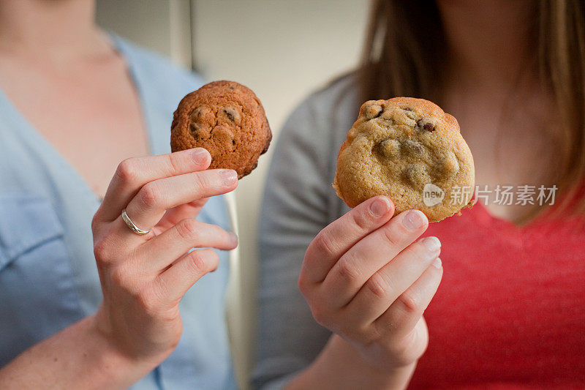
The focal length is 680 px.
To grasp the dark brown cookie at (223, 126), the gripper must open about 0.056 m.
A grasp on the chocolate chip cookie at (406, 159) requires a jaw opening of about 0.071 m.
